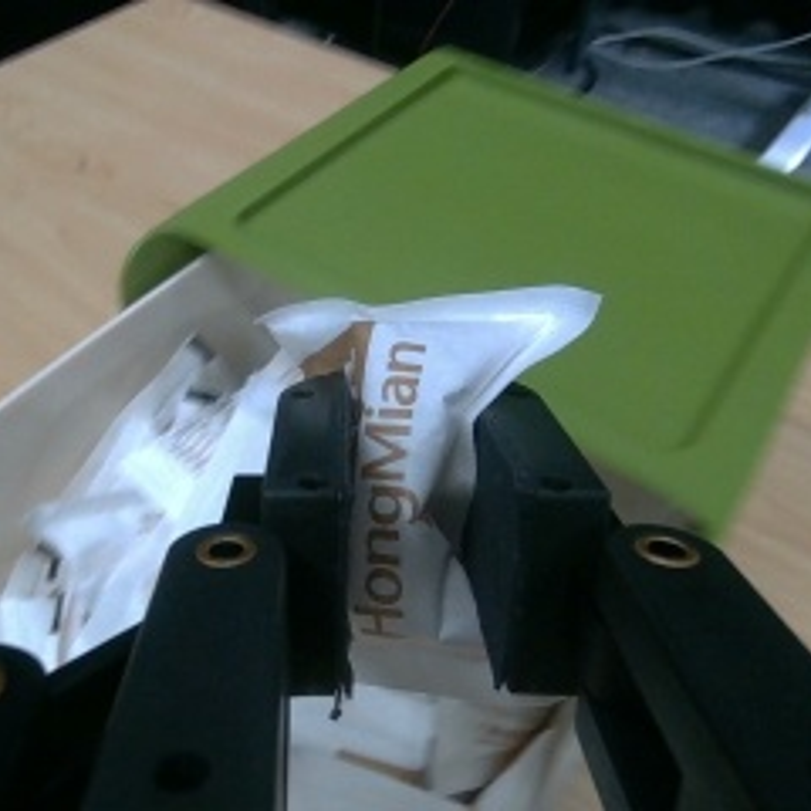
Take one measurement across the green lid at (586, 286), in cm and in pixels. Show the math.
True span ≈ 13.6 cm
Endpoints: (271, 159), (794, 371)
Apparent span = √((794 - 271)² + (371 - 159)²) = 564 px
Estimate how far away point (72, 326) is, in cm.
34.1
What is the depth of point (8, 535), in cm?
18.4
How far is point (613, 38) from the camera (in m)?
1.74
